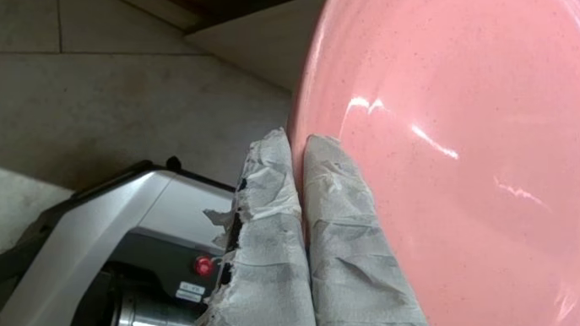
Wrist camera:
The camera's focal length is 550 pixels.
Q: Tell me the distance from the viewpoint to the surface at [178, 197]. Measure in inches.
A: 30.0 inches
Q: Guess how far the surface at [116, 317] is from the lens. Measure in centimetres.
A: 76.7 centimetres
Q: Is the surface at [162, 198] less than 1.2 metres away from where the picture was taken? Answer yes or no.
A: yes
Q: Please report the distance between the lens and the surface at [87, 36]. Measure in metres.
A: 0.914 metres
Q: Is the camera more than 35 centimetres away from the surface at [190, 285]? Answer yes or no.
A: yes
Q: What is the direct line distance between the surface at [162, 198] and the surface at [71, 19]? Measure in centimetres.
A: 37.3 centimetres
